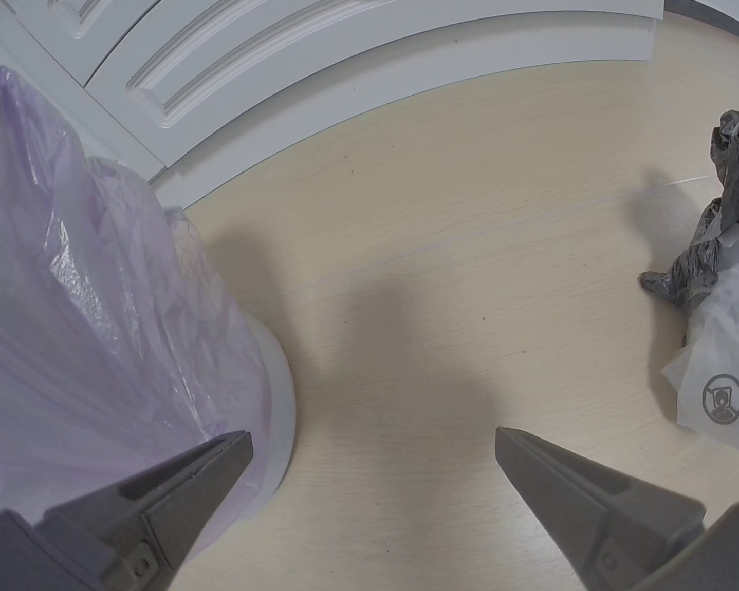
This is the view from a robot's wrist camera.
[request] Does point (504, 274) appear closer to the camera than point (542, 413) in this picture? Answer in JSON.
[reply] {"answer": false}
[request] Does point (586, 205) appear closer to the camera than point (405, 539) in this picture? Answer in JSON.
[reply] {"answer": false}
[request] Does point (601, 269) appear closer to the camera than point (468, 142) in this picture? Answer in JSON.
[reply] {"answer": true}
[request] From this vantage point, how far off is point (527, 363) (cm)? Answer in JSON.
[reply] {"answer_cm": 14.2}
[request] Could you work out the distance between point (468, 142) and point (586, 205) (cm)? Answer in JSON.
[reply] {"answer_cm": 12.7}
